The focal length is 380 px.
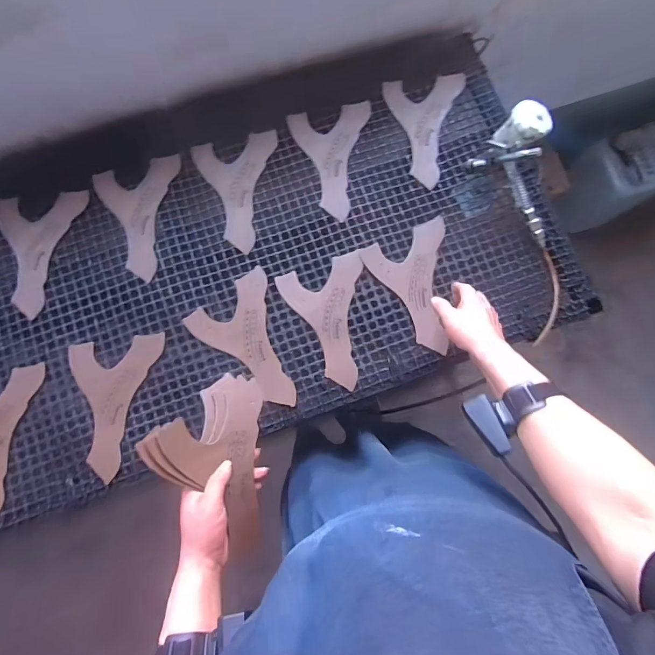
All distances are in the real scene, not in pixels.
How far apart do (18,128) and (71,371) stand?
470 mm

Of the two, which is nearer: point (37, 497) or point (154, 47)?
point (37, 497)

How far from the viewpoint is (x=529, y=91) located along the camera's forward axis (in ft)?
3.48

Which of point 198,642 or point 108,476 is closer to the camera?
point 198,642

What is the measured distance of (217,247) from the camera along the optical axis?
0.68 m

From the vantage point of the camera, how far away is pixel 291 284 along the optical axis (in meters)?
0.67

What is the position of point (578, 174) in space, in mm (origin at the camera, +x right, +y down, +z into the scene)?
(854, -521, 1303)

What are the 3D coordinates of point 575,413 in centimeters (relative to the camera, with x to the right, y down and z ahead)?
(26.6, 9.2, 41.1)

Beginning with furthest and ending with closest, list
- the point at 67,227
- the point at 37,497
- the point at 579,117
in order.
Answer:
1. the point at 579,117
2. the point at 67,227
3. the point at 37,497

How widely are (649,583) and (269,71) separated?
0.92 metres

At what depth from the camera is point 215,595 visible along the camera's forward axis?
1.418 ft

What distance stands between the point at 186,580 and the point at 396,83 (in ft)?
2.84

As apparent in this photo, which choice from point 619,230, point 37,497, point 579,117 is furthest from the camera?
point 619,230

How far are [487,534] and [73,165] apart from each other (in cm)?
92.7

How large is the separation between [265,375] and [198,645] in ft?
1.15

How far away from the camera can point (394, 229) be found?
2.303 feet

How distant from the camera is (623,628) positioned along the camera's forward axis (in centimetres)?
19.3

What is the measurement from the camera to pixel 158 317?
0.65 meters

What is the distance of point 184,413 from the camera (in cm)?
63.3

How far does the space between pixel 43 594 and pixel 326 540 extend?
1.44 meters

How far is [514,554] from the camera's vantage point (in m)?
0.28

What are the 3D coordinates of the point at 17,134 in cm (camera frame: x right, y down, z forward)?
(-57.8, -36.0, 71.2)

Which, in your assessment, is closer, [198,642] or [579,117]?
[198,642]
